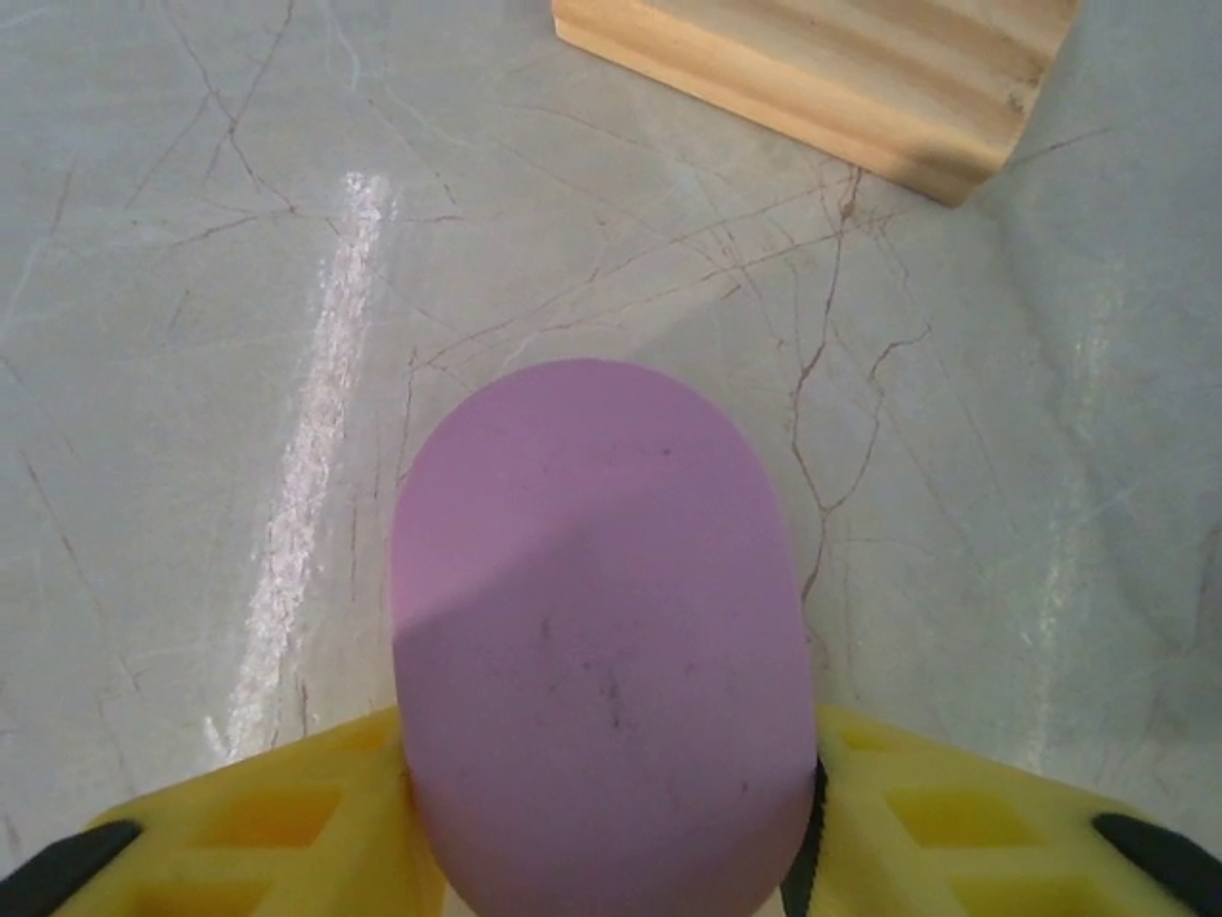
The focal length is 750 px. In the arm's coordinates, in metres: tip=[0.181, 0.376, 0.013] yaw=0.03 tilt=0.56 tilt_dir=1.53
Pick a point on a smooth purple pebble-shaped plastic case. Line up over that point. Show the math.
Smooth purple pebble-shaped plastic case: at (602, 631)
Where the gripper would land: (614, 744)
Offset right in the picture ≈ -0.002 m
Offset up in the picture ≈ 0.016 m
Picture right, in the arm's axes = (cos(yaw), sin(yaw)) = (cos(0.03), sin(0.03)) = (1.000, 0.030)
Picture up, in the arm's axes = (-sin(yaw), cos(yaw)) = (-0.030, 1.000)
Move = offset right · picture right + offset up · picture up = -0.002 · (1.000, 0.030) + 0.016 · (-0.030, 1.000) = (-0.002, 0.016) m
Target = tip + move = (0.181, 0.376) + (-0.002, 0.016) = (0.179, 0.392) m
Length of the move = √((-0.002)² + 0.016²) = 0.016 m
Lined up already (within 0.02 m)? 0.016 < 0.02, so yes
